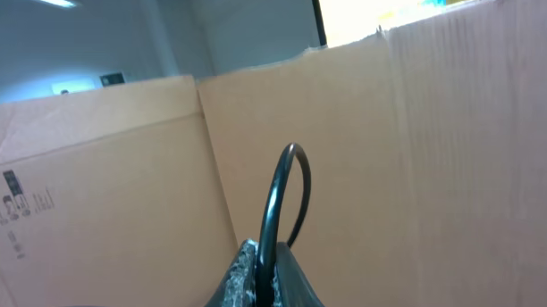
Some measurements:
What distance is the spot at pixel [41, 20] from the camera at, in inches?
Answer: 141.8
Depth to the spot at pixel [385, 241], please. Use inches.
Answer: 21.8
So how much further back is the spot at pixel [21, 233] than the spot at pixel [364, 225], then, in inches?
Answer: 7.8
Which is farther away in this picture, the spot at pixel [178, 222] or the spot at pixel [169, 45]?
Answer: spot at pixel [169, 45]
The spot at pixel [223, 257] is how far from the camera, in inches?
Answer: 45.0
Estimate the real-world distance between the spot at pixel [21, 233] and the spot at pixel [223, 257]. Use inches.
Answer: 25.0
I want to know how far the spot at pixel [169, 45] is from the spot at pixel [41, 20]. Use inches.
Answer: 62.0
